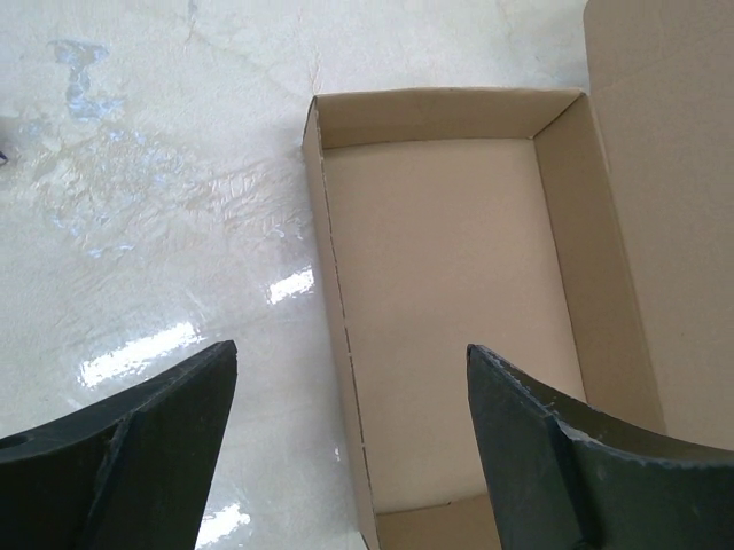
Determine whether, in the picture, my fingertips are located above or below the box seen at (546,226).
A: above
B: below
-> B
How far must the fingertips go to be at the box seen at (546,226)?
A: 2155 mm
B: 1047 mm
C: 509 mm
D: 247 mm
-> D
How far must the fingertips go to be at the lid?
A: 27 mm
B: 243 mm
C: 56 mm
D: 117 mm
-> B
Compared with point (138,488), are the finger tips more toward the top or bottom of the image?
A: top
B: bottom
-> A
